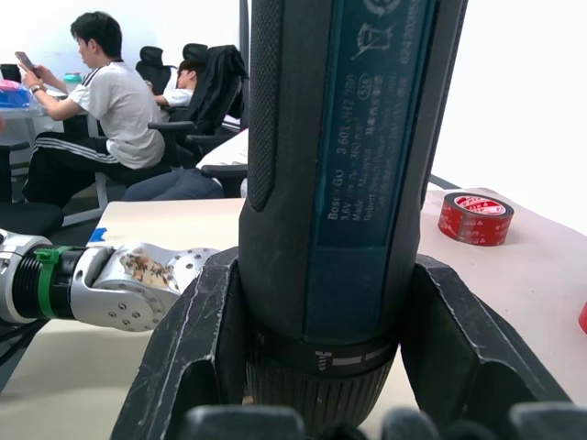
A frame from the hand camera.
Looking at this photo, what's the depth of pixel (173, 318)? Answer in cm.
From the lens, pixel (173, 318) is about 6.3 cm away.
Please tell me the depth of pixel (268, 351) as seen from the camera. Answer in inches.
The estimated depth of pixel (268, 351) from the camera is 2.9 in.
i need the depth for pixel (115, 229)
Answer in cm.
Pixel (115, 229) is at a depth of 53.5 cm.
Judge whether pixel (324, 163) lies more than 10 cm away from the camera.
No
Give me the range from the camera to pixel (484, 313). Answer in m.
In this image, the depth of pixel (484, 313) is roughly 0.063 m.
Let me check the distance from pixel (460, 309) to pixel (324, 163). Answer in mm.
The distance from pixel (460, 309) to pixel (324, 163) is 35 mm.
